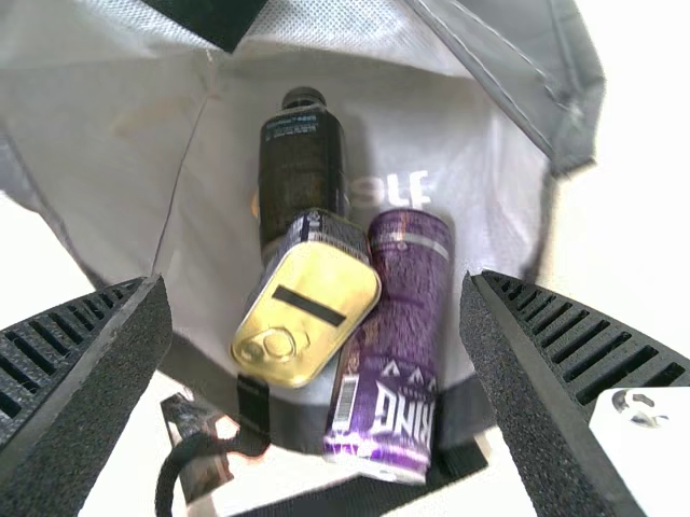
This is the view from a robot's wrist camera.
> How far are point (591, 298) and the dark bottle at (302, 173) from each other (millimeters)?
211 mm.
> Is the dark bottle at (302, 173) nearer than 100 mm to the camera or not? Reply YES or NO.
NO.
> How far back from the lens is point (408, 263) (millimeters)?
252 mm.
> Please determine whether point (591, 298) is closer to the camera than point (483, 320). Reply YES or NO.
NO.
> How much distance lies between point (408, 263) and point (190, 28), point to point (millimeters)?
170 mm.
